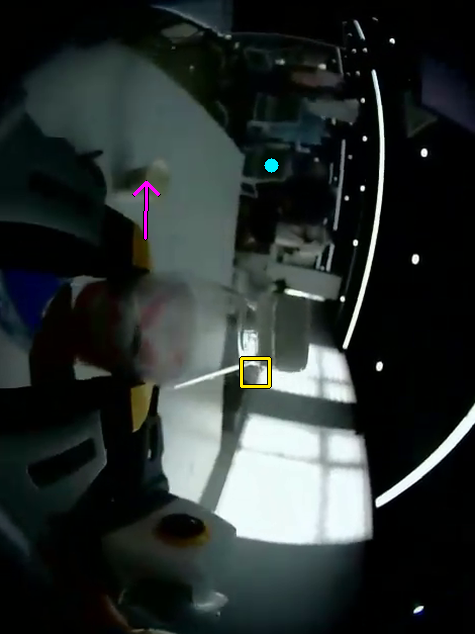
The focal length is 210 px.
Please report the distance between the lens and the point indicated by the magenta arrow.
Measured from the camera, the point indicated by the magenta arrow is 26 cm away.
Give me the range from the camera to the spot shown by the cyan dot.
The depth of the spot shown by the cyan dot is 185 cm.
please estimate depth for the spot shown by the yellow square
The depth at the spot shown by the yellow square is 273 cm.
